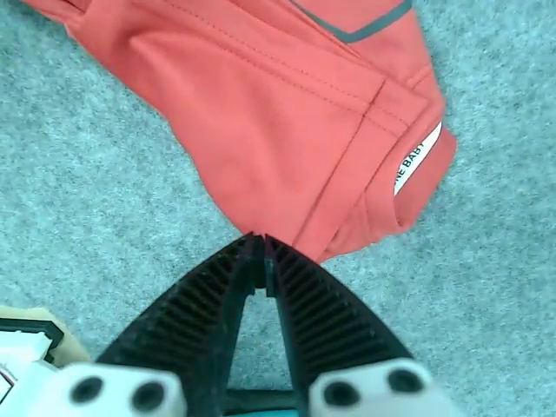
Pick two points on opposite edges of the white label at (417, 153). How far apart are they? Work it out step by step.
Real span ~ 3.5 cm
Opposite edges: (394, 185), (441, 122)
Apparent span = sqrt((441 - 394)**2 + (185 - 122)**2) = 79 px
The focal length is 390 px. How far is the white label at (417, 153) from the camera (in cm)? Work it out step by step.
Distance from the camera = focal length * real span / apparent span = 390 * 3.5 / 79 = 17.3 cm
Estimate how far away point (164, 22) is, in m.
0.17
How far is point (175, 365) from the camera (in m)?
0.08
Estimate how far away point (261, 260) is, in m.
0.13
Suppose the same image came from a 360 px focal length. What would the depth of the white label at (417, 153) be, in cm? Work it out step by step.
Distance from the camera = focal length * real span / apparent span = 360 * 3.5 / 79 = 15.9 cm
